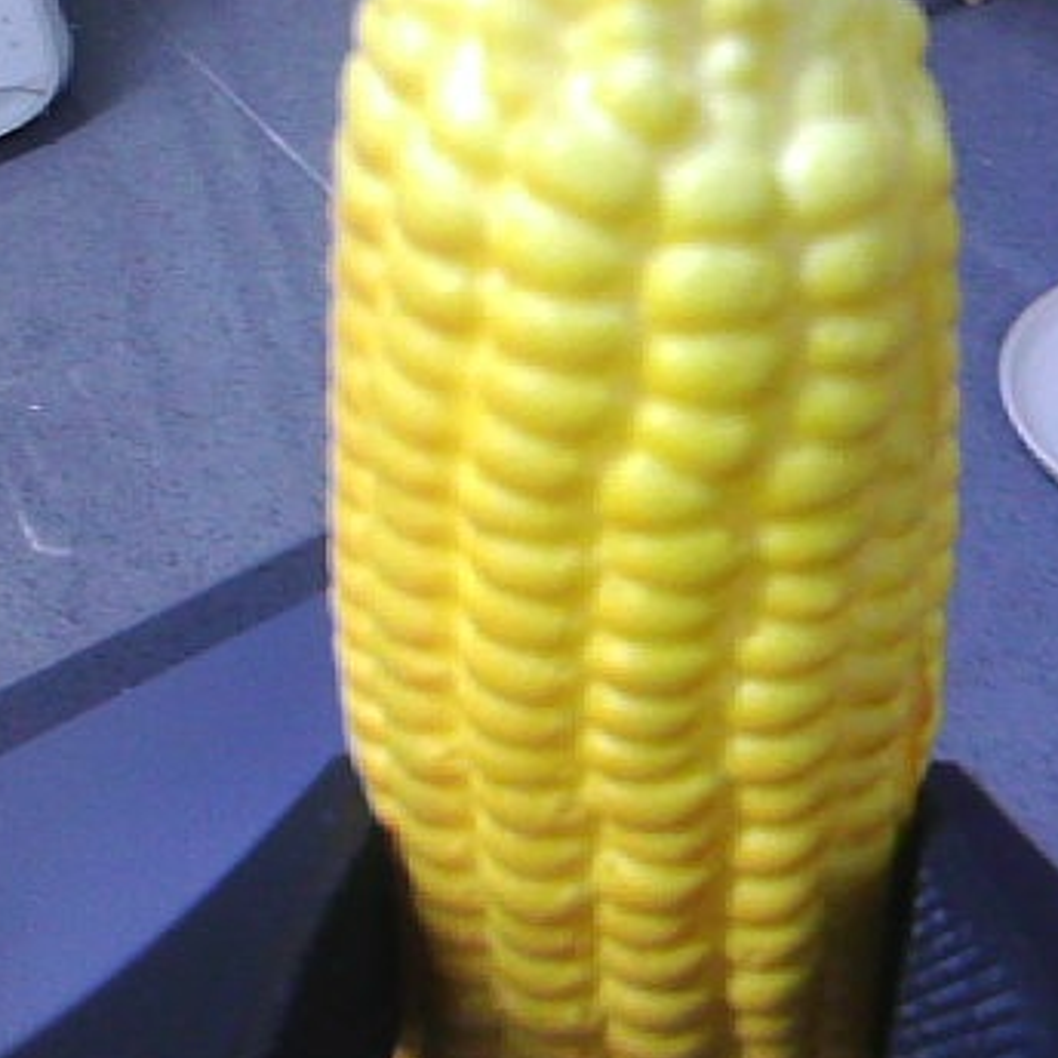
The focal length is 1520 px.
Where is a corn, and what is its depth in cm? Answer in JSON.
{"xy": [647, 306], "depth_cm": 7.7}
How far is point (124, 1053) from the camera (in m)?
0.075
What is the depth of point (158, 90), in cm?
103.4
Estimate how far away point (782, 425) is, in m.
0.081
